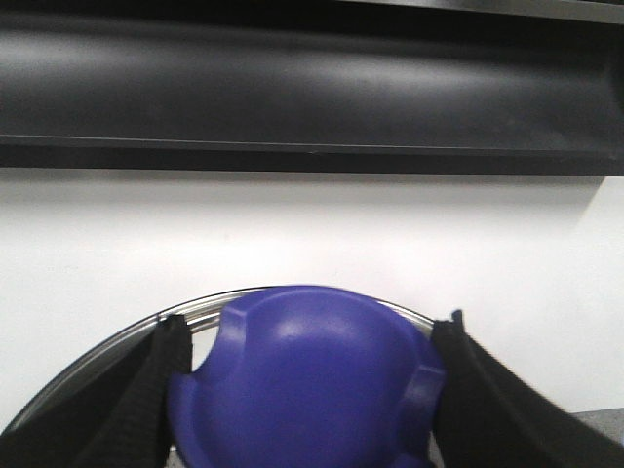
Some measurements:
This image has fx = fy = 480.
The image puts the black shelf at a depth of 353 millimetres.
